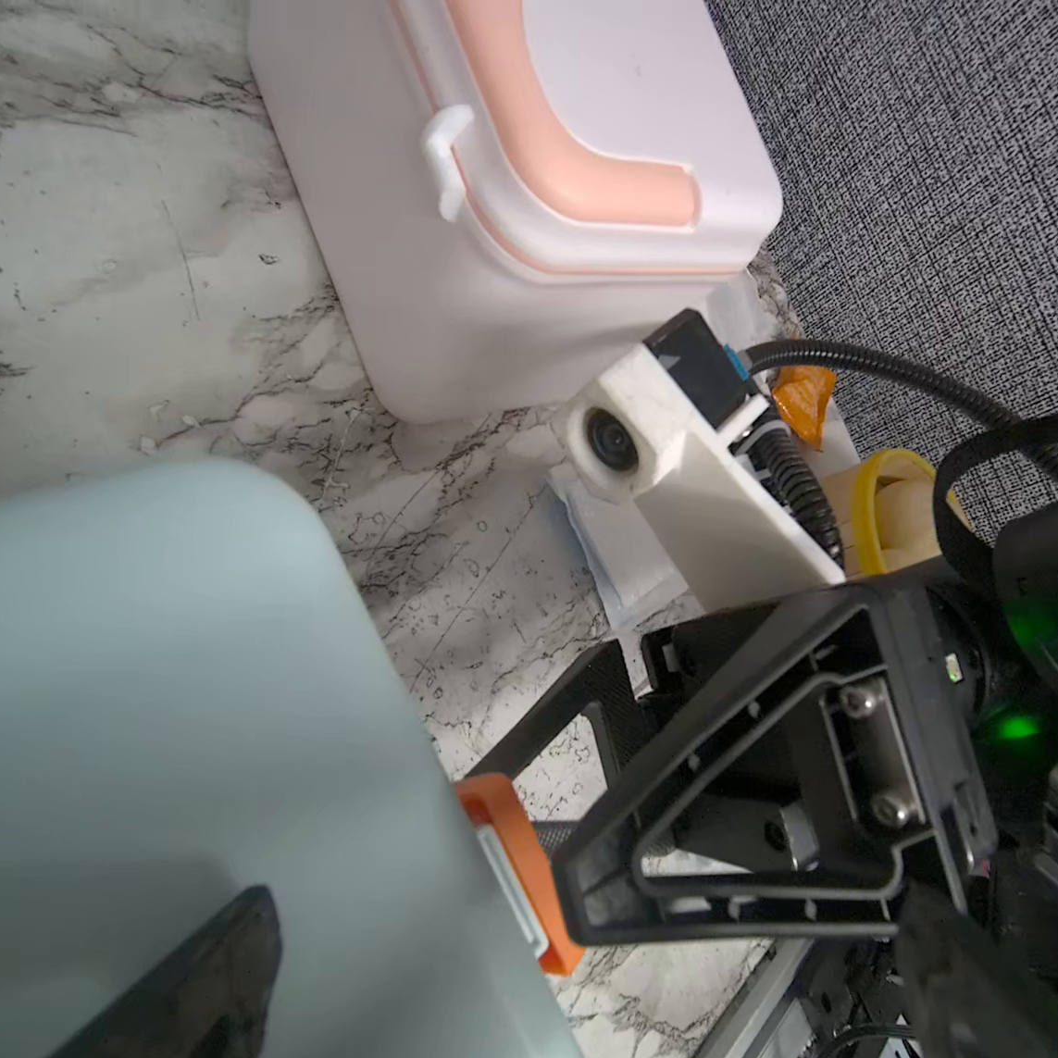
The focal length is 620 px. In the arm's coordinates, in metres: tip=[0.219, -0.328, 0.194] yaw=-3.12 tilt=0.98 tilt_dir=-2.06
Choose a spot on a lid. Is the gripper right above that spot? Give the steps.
Lid: pixel (612, 159)
Going straight down, the gripper lands at: (291, 849)
Error right in the image ≈ 0.036 m
Error up in the image ≈ 0.199 m
Image right, in the arm's axes = (cos(yaw), sin(yaw)) = (cos(-3.12), sin(-3.12)) = (-1.000, -0.022)
Image up, in the arm's axes = (-sin(yaw), cos(yaw)) = (0.022, -1.000)
Move = error right · image right + error up · image up = 0.036 · (-1.000, -0.022) + 0.199 · (0.022, -1.000) = (-0.032, -0.200) m
New position = tip + move = (0.219, -0.328) + (-0.032, -0.200) = (0.187, -0.528) m
Distance to move = √((-0.032)² + (-0.200)²) = 0.203 m
Lined up (within 0.02 m)? 0.203 ≥ 0.02, so no
